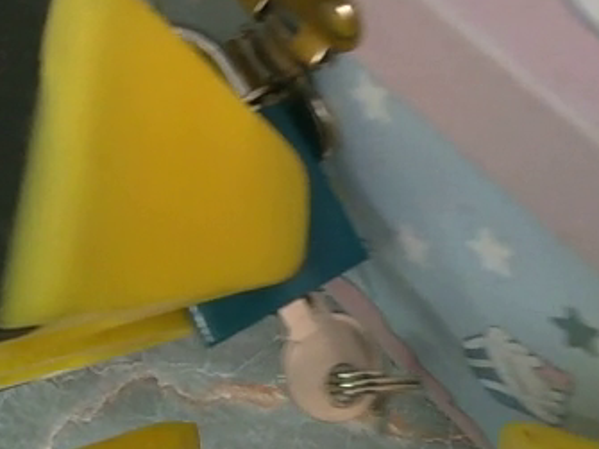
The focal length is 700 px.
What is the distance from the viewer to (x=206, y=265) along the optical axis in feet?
0.236

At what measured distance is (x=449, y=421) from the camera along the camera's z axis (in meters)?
0.174

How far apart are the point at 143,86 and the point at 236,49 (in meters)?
0.028

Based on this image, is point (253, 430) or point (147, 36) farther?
point (253, 430)

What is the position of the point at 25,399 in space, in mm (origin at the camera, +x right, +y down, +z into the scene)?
(-76, 49, 203)

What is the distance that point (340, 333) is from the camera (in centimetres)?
9.2

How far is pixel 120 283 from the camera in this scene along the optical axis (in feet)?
0.204

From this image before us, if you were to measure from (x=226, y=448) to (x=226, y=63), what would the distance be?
12.4 centimetres

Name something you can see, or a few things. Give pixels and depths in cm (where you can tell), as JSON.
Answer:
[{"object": "padlock", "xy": [326, 240], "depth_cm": 9.0}, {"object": "key", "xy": [331, 351]}]

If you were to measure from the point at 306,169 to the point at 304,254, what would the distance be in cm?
1.1

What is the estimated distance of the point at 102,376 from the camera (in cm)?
19.9

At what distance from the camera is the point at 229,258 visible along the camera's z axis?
0.246 feet

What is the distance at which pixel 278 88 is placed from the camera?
91mm

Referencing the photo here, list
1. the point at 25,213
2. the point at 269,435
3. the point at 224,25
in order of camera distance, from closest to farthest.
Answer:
the point at 25,213 → the point at 224,25 → the point at 269,435

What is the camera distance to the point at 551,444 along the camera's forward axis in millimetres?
82

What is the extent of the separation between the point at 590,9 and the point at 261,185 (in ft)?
0.129

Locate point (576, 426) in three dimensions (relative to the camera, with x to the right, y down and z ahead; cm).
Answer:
(3.7, 2.7, 9.1)

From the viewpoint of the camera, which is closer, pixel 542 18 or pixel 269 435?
pixel 542 18
